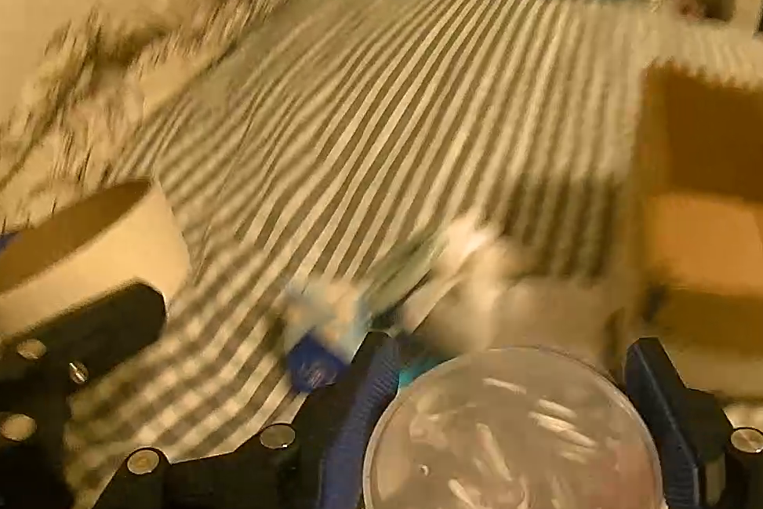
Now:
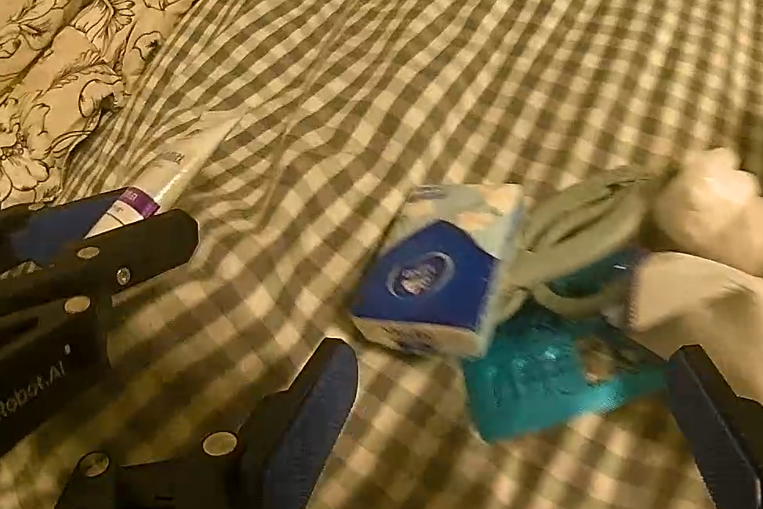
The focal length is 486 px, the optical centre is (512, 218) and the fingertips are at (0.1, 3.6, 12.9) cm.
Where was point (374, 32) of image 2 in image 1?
[264, 155]
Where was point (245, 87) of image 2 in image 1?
[178, 202]
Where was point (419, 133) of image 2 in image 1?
[290, 225]
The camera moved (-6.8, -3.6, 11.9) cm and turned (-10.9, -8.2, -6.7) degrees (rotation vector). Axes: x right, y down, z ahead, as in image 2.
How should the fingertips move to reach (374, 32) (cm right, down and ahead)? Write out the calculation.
In image 1: (264, 155)
Lens distortion: too large to triangulate
Depth by eye ≈ 27.9 cm
Right of the camera ≈ -8.6 cm
Down from the camera ≈ -11.6 cm
From the fingertips = (right, down, depth) − fingertips = (-8.6, -11.6, 27.9) − (0.1, 3.6, 12.9) = (-8.7, -15.2, 15.0) cm
Is that point where the fingertips would close? no
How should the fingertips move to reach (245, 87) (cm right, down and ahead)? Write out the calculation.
In image 1: (178, 202)
Lens distortion: too large to triangulate
Depth by eye ≈ 26.4 cm
Right of the camera ≈ -16.8 cm
Down from the camera ≈ -8.2 cm
From the fingertips = (right, down, depth) − fingertips = (-16.8, -8.2, 26.4) − (0.1, 3.6, 12.9) = (-16.9, -11.8, 13.5) cm
Is that point where the fingertips would close? no
